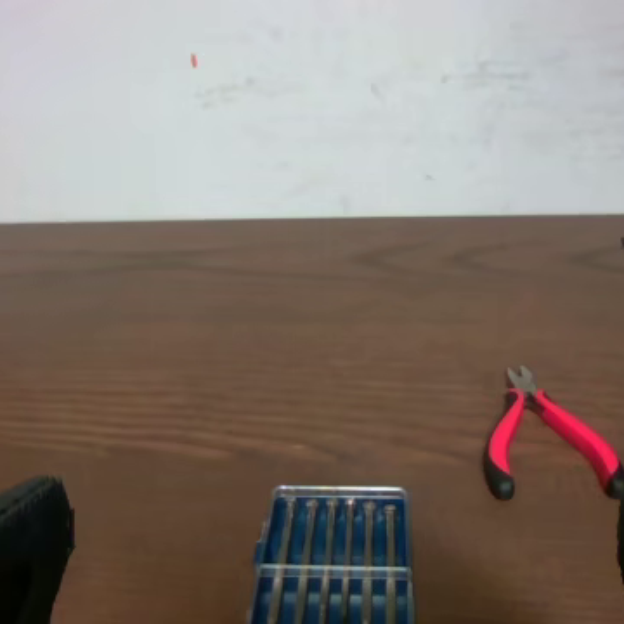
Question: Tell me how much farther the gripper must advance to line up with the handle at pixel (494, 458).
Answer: About 168 mm, forward only.

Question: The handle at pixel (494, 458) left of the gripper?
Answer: Nope.

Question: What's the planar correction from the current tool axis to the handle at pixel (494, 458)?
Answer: Move 80 mm right and 132 mm down.

